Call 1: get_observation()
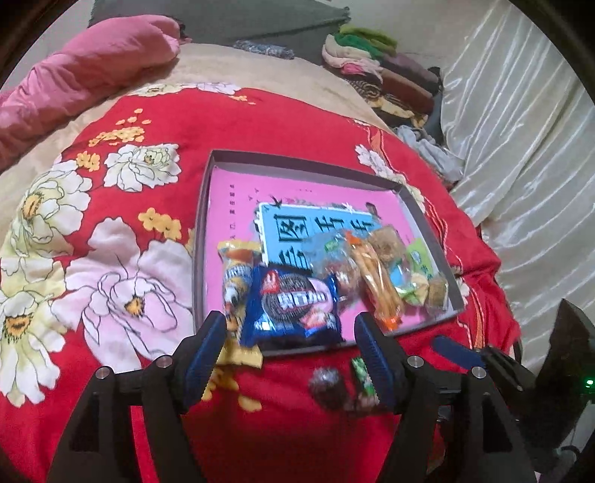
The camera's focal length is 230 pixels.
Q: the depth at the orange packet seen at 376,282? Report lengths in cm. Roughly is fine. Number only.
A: 20
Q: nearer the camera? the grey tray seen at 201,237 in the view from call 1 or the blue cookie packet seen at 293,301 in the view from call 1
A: blue cookie packet
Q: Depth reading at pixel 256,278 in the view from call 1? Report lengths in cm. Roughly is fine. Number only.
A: 17
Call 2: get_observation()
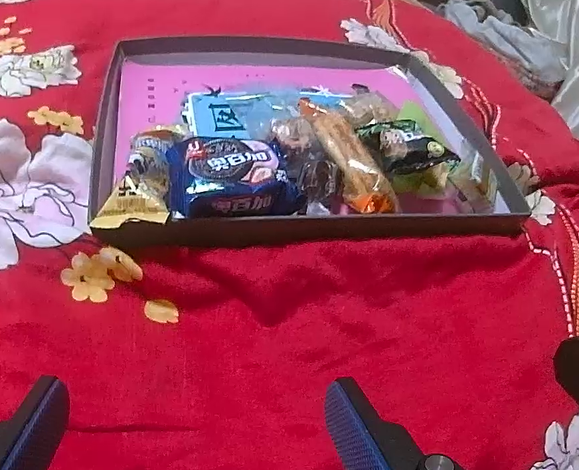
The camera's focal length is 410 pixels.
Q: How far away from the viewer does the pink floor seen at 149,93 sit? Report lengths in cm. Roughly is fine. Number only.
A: 31
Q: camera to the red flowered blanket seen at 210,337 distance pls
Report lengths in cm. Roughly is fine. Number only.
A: 20
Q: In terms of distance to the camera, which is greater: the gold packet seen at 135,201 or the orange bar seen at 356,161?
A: orange bar
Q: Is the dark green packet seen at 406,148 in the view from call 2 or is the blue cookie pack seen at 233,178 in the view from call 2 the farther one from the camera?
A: dark green packet
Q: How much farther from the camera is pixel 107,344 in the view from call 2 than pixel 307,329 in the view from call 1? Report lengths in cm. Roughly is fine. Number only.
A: 4
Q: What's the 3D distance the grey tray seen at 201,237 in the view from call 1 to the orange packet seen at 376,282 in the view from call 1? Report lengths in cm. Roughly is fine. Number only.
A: 16
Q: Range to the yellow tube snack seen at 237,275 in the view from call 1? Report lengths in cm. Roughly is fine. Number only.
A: 16
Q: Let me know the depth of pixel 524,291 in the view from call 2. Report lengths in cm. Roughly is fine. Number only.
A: 26
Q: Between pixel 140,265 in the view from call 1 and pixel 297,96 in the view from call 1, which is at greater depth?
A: pixel 297,96 in the view from call 1
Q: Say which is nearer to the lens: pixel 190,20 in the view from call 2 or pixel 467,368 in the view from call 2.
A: pixel 467,368 in the view from call 2
